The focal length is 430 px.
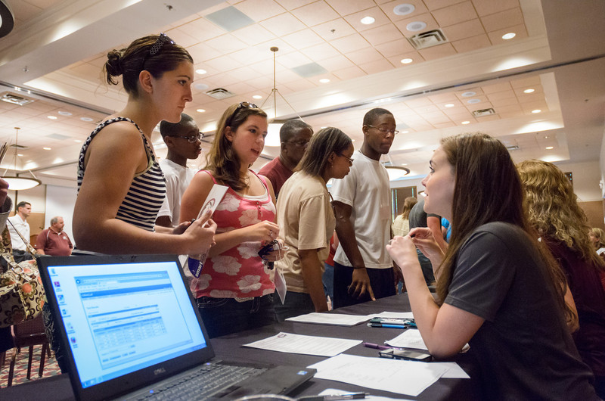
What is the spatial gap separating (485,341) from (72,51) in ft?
18.7

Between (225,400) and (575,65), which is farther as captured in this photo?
(575,65)

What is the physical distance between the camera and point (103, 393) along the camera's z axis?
681 mm

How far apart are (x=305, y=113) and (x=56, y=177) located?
32.1ft

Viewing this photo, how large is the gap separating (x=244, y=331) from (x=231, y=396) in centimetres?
62

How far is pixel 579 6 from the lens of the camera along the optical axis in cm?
413

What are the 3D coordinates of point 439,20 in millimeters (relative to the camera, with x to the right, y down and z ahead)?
(1654, -2173, 5195)

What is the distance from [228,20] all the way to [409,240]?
4655 mm

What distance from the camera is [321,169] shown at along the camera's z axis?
212 centimetres

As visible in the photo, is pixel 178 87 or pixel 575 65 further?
pixel 575 65

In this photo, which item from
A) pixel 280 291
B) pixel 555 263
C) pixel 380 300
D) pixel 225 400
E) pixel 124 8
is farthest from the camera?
pixel 124 8

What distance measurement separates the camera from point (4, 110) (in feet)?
24.9

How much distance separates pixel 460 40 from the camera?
5.80m

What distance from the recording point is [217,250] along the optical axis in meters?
1.39

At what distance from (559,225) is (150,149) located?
1435 mm

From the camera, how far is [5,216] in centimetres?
151

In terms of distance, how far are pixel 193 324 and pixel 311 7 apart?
4622 mm

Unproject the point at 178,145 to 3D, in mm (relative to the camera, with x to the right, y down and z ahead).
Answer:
(-726, -320, 2516)

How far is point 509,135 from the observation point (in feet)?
30.8

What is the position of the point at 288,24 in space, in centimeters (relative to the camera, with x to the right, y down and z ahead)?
(-17, -214, 524)

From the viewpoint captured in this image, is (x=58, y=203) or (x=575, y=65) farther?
(x=58, y=203)

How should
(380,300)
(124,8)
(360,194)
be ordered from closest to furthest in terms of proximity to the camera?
(380,300) → (360,194) → (124,8)

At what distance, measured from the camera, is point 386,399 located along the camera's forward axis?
28.6 inches
